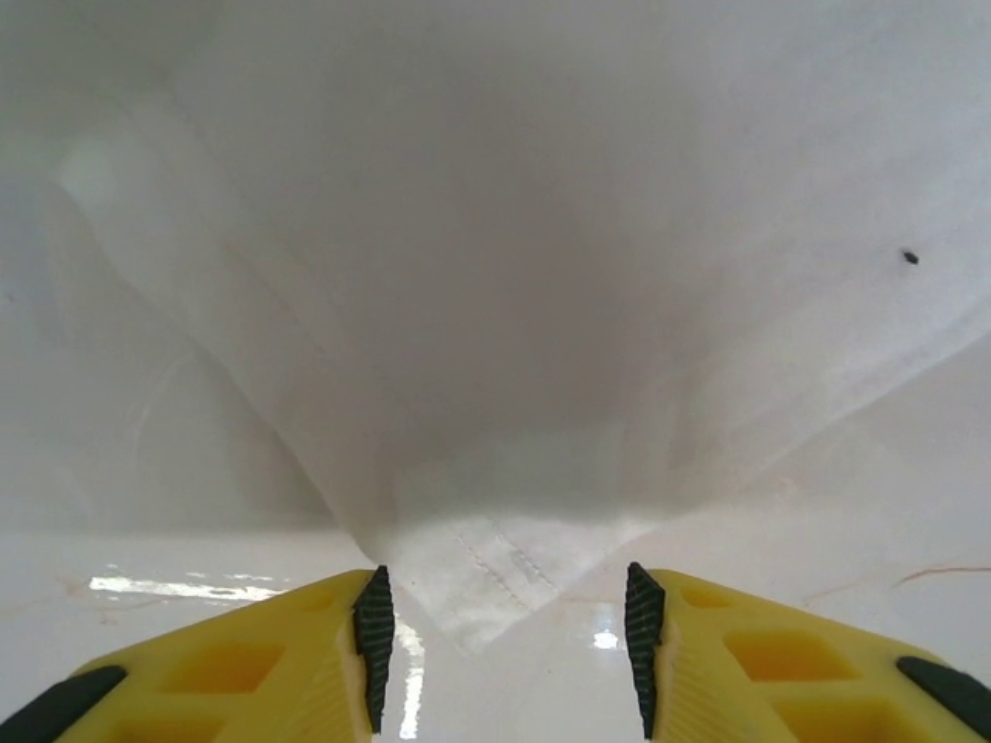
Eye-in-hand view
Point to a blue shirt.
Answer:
No blue shirt in this image
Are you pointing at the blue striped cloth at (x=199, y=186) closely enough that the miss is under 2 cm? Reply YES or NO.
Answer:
Not in this picture
